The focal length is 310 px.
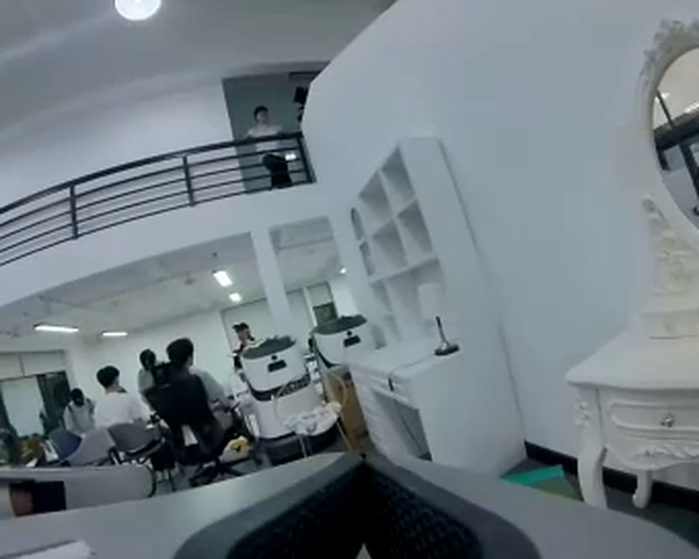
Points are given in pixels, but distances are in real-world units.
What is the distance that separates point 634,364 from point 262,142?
4190mm

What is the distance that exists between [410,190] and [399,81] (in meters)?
0.725

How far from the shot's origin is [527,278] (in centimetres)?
126.7

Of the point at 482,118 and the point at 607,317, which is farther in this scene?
the point at 482,118

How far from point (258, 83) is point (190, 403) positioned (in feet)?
13.477

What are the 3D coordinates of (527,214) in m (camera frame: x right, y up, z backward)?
(0.750, 0.283, -1.198)

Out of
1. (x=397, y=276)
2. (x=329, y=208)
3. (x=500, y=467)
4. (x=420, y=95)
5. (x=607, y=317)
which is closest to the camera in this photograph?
(x=607, y=317)

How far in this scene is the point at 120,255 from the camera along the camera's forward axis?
305.1 centimetres

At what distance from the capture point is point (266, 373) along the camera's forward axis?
2.502 meters

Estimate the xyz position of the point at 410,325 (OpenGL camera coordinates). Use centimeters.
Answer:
(40.8, -31.1, -205.1)

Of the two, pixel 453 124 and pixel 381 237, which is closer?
pixel 453 124

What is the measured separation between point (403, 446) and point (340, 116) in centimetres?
276.0

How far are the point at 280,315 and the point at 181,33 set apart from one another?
361.4cm

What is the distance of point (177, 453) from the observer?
2054 mm

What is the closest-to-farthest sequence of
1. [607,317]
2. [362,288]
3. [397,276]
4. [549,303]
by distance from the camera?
[607,317] → [549,303] → [397,276] → [362,288]

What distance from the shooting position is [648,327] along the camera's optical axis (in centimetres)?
68.6

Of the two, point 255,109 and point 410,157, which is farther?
point 255,109

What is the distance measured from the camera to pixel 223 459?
2445 mm

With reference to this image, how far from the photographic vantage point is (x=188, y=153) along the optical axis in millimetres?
3495

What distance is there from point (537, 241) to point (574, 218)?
0.667 ft

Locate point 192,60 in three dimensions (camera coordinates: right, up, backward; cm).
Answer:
(-202.1, 281.3, -335.6)

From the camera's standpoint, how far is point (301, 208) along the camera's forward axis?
3.708m

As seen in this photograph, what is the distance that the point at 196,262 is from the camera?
3.859 meters
